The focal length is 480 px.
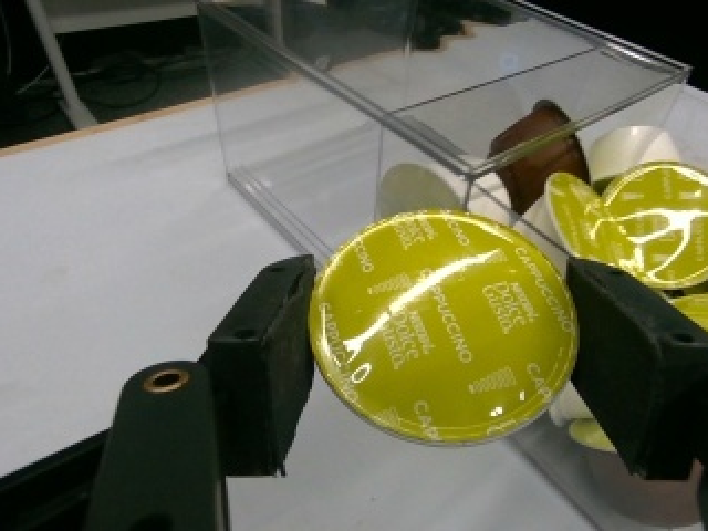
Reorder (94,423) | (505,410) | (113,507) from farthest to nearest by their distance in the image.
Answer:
(94,423) > (505,410) > (113,507)

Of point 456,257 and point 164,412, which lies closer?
point 164,412

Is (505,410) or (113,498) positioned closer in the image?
(113,498)

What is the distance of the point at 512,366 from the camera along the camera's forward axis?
0.287 feet

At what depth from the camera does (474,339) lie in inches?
3.55

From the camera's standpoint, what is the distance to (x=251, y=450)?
3.03 inches

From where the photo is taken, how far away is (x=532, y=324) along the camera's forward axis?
91mm

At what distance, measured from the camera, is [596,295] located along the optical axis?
0.09m

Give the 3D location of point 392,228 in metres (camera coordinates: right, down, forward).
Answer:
(0.009, -0.008, 0.107)

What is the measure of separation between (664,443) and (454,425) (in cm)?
3.3

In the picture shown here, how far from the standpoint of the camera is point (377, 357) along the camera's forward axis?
9.0cm

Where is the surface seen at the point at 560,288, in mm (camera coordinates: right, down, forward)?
(42, 5, 95)

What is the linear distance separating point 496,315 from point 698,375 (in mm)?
35

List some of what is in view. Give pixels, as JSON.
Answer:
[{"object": "box", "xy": [454, 100]}]

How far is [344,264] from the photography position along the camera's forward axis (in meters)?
0.10

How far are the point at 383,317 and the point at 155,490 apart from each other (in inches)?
2.01

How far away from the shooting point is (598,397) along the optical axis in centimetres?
8.4
